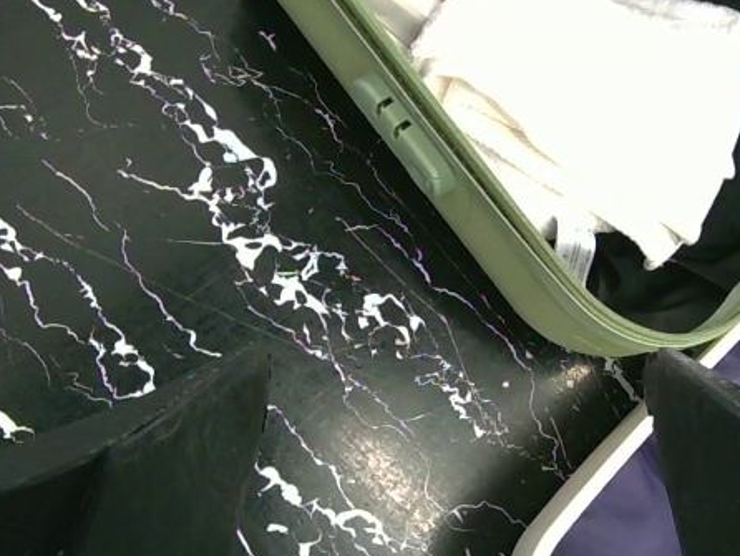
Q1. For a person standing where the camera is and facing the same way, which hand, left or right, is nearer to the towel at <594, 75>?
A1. right

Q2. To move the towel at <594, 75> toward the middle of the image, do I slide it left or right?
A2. left

